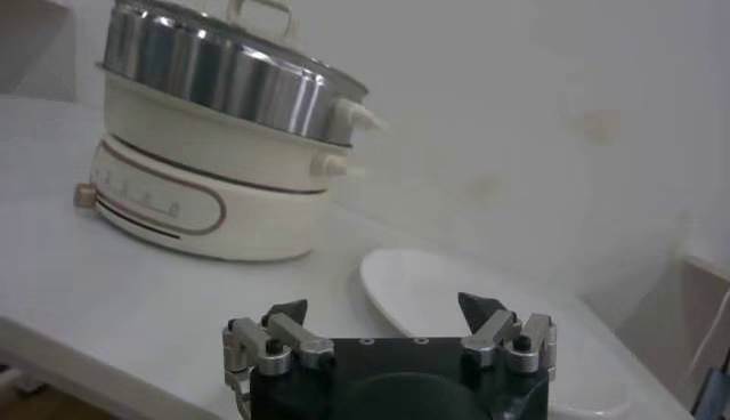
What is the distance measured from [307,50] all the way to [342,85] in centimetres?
44.5

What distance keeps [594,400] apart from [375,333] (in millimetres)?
214

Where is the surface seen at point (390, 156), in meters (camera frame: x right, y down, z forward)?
(0.047, -0.123, 0.770)

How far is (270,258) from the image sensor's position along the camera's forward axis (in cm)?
41.9

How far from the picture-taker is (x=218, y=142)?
13.74 inches

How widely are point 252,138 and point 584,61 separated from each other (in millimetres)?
643

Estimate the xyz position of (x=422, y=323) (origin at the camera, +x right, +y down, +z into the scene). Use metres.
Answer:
(0.058, 0.113, 0.399)

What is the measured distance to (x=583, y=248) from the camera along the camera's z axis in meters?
0.742

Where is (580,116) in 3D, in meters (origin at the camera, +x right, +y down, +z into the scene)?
(0.400, -0.188, 0.703)

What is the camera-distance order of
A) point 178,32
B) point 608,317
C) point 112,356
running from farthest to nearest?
point 608,317, point 178,32, point 112,356

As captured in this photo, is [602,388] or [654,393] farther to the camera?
[654,393]

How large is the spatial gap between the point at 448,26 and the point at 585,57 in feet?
0.849

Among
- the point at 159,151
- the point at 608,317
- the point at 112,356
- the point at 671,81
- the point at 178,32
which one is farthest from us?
the point at 608,317

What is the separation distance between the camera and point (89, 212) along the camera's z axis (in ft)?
1.335

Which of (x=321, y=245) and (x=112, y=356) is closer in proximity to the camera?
(x=112, y=356)

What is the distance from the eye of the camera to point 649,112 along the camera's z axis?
0.684 meters

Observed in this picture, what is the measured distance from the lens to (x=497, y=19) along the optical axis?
2.307 feet

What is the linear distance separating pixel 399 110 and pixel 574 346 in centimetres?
52.2

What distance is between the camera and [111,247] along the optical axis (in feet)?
1.172

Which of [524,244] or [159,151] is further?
[524,244]

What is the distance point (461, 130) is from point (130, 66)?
0.568 metres

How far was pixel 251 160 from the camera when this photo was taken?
364 mm

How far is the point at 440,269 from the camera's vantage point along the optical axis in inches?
21.92
